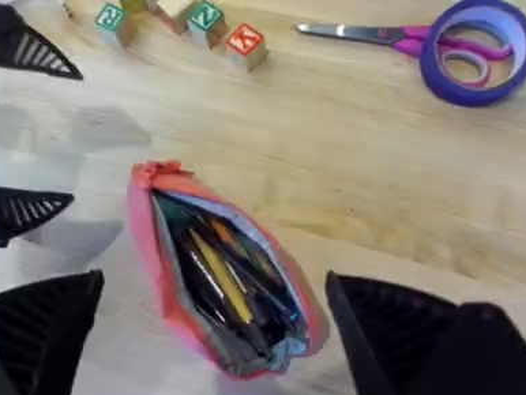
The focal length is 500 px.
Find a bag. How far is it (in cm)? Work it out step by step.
Pixel: (237, 305)
Edges: (127, 199), (304, 355)
Span in pixels = sqrt((304 - 127)**2 + (355 - 199)**2) = 236 px
True span ~ 20.4 cm
Depth = focal length * true span / span in pixels = 500 * 20.4 / 236 = 43.2 cm
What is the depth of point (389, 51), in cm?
50.9
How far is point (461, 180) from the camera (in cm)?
46.2
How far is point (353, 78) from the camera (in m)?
0.508
